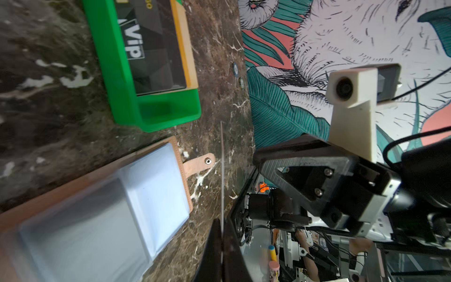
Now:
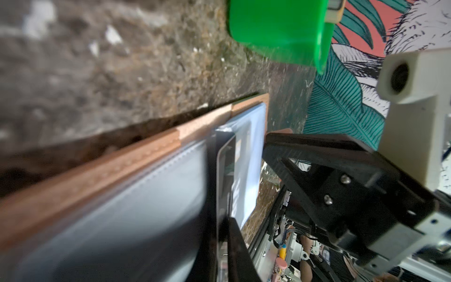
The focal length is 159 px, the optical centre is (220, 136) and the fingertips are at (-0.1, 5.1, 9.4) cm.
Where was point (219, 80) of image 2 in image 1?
[117, 148]
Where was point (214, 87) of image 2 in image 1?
[115, 153]
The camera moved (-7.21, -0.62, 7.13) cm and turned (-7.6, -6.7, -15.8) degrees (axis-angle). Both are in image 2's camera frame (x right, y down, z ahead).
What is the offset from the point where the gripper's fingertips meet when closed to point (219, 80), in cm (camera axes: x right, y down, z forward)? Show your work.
Same point in image 1: (117, 148)
Lens distortion: small
With the camera's turn undone = (117, 148) rotated by (7.6, 6.7, 15.8) degrees = (144, 103)
Disparity in x = 144 - 219 = -75 px
Pixels from centre = 144 - 220 = -76 px
Depth = (focal length × move right - pixels from centre × move ahead) / disparity = (159 × (-7.21) - (-76) × 7.13) / (-75) = (-1146.39 - (-541.88)) / (-75) = -604.51 / (-75) = 8.1 cm
Right of the camera ≈ -0.1 cm
Down from the camera ≈ -2.6 cm
From the fingertips = (right, down, depth) - fingertips = (-0.1, -2.6, 8.1) - (-0.1, 5.1, 9.4) = (0.0, -7.7, -1.3) cm
Between the fingers? no
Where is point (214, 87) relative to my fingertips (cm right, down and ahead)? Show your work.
Same point in image 1: (115, 153)
Lens distortion: small
With the camera's turn undone = (115, 153) rotated by (7.6, 6.7, 15.8) degrees = (141, 107)
Disparity in x = 141 - 214 = -73 px
Pixels from centre = 141 - 220 = -79 px
Depth = (focal length × move right - pixels from centre × move ahead) / disparity = (159 × (-7.21) - (-79) × 7.13) / (-73) = (-1146.39 - (-563.27)) / (-73) = -583.12 / (-73) = 8.0 cm
Right of the camera ≈ -0.3 cm
Down from the camera ≈ -2.3 cm
From the fingertips = (right, down, depth) - fingertips = (-0.3, -2.3, 8.0) - (-0.1, 5.1, 9.4) = (-0.2, -7.4, -1.4) cm
Between the fingers? no
